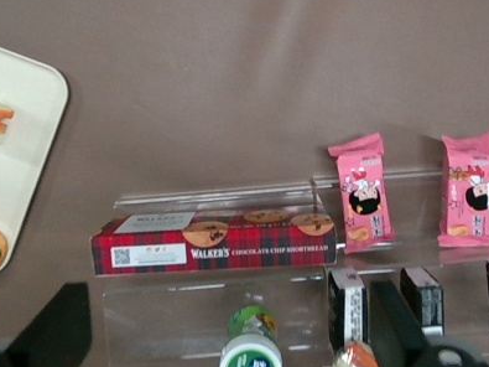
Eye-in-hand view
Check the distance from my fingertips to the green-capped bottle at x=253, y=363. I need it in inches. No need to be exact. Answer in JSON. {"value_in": 12}
